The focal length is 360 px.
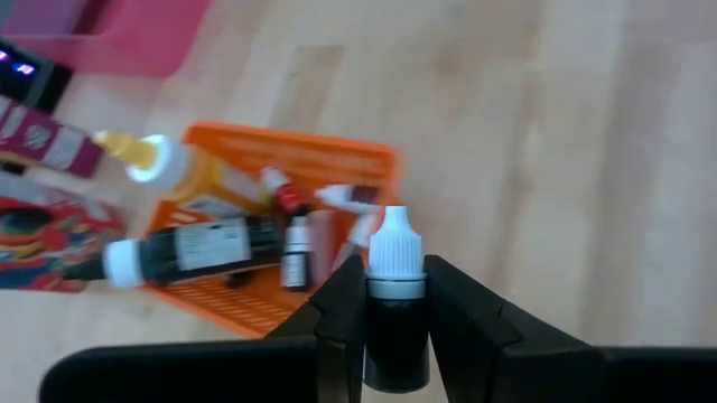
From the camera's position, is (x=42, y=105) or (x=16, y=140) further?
(x=42, y=105)

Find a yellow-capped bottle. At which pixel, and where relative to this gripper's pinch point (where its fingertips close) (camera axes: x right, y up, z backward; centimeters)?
(168, 168), offset (-10.8, 3.8, -7.4)

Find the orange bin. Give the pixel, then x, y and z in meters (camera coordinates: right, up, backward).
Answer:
(335,157), at (-0.015, 0.027, -0.208)

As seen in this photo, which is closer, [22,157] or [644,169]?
[644,169]

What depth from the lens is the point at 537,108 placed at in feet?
0.73

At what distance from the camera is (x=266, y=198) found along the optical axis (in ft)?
0.81

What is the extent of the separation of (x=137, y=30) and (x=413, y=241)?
13.01 inches

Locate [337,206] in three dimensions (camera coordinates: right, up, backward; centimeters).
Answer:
(-1.5, -0.1, -23.6)

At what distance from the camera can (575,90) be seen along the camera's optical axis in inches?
8.58

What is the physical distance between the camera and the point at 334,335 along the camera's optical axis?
0.201 ft

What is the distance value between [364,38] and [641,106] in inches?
7.57

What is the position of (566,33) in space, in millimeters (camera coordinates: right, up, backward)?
(131, 110, -230)

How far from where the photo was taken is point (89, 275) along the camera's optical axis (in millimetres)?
200

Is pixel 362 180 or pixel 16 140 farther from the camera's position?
pixel 16 140

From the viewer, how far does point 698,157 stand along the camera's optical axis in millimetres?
186

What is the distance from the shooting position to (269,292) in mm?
244

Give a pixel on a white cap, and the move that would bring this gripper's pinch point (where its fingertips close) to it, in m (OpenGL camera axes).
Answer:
[394,249], offset (-0.002, 0.008, 0.016)

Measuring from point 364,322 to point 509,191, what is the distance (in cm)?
16.4

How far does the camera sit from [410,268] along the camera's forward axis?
9.2 cm

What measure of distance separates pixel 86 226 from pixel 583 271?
34.9cm
